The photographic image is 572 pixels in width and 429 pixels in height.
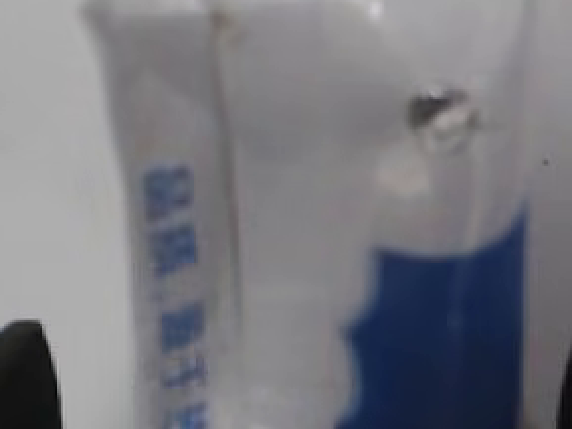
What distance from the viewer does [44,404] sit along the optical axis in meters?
0.116

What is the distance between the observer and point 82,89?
0.511 feet

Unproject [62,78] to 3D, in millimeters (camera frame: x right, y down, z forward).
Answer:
(-35, -22, 156)

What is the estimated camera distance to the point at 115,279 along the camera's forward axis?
0.163 meters

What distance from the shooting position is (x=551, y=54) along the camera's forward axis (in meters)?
0.150

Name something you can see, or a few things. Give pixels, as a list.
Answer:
- carton (321, 350)

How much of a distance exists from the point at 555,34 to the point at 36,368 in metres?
0.091

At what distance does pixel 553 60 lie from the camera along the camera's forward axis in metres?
0.150

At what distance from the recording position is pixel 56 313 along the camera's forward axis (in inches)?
6.51

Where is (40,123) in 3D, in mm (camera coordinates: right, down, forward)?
(-39, -15, 158)

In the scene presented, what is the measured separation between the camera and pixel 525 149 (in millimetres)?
150

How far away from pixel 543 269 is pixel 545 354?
1.5cm

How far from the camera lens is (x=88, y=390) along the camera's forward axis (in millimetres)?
168
